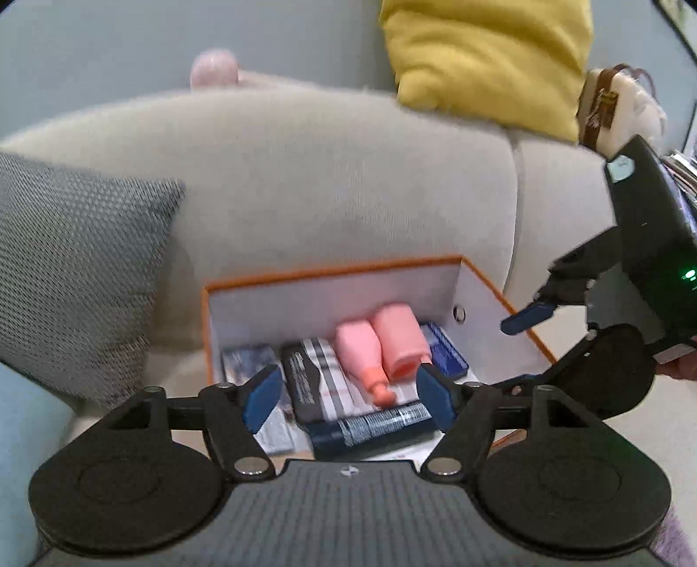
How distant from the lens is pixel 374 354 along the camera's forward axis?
0.32m

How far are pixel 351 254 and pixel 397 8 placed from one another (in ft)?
1.14

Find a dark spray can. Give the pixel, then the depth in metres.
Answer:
(373, 428), 0.267 metres

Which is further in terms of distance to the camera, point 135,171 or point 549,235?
point 549,235

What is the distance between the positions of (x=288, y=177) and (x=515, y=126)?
1.124 ft

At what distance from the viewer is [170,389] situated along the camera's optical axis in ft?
0.98

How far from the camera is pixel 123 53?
29.5cm

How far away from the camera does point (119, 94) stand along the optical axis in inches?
13.01

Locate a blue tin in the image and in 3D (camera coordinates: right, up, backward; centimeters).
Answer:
(444, 349), at (11.0, -7.5, -36.1)

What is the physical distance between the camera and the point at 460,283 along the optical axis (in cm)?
35.9

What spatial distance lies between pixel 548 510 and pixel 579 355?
136 millimetres

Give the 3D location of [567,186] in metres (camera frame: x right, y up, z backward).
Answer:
(0.352, 0.159, -0.428)

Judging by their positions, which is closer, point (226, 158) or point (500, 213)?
point (226, 158)

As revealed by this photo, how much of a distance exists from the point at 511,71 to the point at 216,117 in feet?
1.24

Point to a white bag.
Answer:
(611, 107)

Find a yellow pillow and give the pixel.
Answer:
(488, 55)

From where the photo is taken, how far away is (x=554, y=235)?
444 millimetres

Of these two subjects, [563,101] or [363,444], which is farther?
[563,101]

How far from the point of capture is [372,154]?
340mm

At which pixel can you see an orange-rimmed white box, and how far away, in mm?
(329, 272), 307 mm

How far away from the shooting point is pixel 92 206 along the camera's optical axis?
21.7 centimetres

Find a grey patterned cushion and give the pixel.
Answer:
[71, 270]

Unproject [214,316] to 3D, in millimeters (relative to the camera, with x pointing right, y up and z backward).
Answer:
(-124, -30, -285)
